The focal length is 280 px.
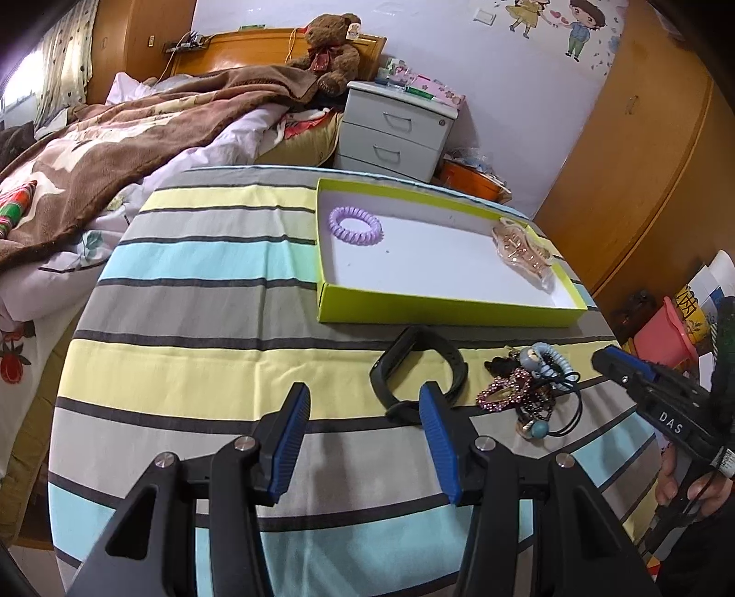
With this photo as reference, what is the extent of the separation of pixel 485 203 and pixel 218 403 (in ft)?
1.48

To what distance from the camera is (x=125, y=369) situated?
0.415ft

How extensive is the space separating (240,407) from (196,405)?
2.6cm

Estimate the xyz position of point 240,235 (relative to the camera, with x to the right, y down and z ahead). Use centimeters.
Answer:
(-10.7, -6.9, 22.1)

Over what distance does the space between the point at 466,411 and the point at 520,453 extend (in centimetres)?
5.4

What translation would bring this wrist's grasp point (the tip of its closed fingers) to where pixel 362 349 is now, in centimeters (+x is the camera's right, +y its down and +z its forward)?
(0.0, -1.3, 5.1)

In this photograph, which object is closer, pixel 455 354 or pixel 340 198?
pixel 455 354

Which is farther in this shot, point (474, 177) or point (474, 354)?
point (474, 177)

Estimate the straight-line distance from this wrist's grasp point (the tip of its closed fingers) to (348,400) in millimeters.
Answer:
31

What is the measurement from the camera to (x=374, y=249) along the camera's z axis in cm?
24.6

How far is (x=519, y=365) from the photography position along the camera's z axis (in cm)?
18.1

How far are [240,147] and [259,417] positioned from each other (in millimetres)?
595

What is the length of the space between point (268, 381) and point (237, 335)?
0.04 m

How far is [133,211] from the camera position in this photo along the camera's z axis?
307mm

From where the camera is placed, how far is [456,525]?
0.12 m

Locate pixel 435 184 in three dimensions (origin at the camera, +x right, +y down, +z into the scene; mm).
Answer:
(315, -576, 1113)

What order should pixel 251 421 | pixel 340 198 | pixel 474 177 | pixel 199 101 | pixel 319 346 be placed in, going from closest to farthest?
pixel 251 421
pixel 319 346
pixel 340 198
pixel 199 101
pixel 474 177

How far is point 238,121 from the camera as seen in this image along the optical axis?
537 millimetres

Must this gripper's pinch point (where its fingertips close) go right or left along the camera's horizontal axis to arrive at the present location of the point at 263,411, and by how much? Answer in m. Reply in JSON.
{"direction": "left", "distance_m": 0.054}

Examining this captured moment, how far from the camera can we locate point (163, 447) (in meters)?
0.11

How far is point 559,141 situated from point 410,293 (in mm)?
1489

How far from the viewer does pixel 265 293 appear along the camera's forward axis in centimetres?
18.9

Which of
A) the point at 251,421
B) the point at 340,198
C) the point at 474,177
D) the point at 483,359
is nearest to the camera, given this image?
the point at 251,421

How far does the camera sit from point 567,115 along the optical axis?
2.783 ft

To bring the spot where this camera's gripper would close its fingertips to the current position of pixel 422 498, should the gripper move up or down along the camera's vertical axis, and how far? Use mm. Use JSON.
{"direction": "down", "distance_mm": 65}

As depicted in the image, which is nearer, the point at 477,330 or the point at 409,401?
the point at 409,401

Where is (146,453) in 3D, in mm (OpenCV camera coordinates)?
(-116, 74, 104)
